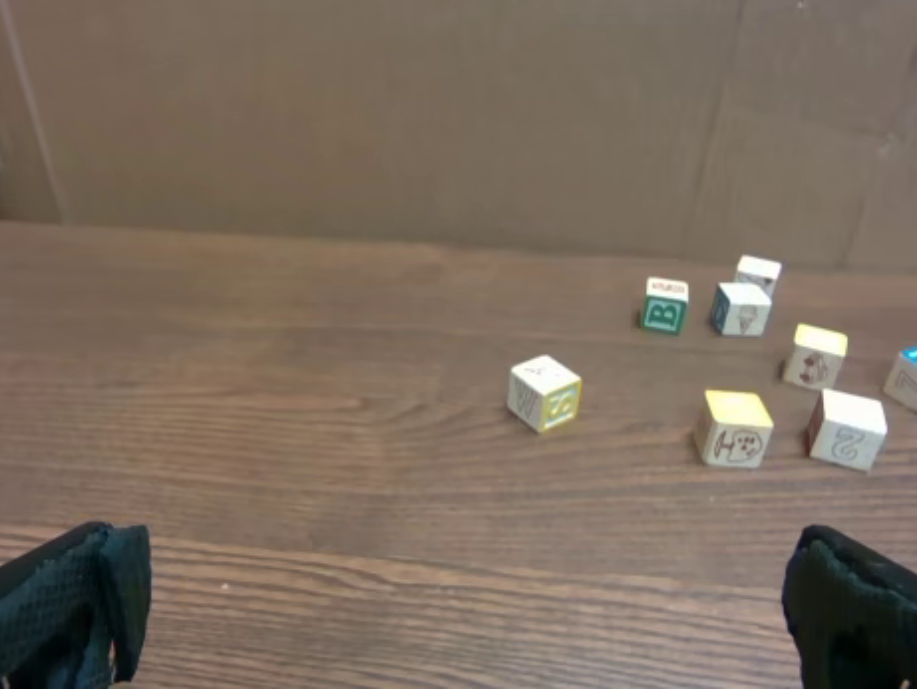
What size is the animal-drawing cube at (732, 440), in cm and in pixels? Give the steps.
Actual size ~ 4.1 cm
Edge pixels: (731, 467), (736, 393)
Size in pixels = sqrt((736 - 731)**2 + (467 - 393)**2) = 74 px
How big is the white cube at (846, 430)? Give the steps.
Actual size ~ 3.8 cm
Edge pixels: (839, 463), (855, 397)
Size in pixels = sqrt((855 - 839)**2 + (463 - 397)**2) = 68 px
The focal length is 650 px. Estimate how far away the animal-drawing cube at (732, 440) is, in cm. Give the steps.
Depth = focal length * actual size / size in pixels = 650 * 4.1 / 74 = 36.0 cm
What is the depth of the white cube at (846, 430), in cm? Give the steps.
Depth = focal length * actual size / size in pixels = 650 * 3.8 / 68 = 36.3 cm
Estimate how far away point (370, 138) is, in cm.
60.3
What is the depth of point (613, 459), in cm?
36.3
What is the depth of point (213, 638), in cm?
26.4
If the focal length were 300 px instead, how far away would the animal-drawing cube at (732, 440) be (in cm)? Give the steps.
Depth = focal length * actual size / size in pixels = 300 * 4.1 / 74 = 16.6 cm
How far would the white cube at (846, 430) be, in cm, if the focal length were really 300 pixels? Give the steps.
Depth = focal length * actual size / size in pixels = 300 * 3.8 / 68 = 16.8 cm
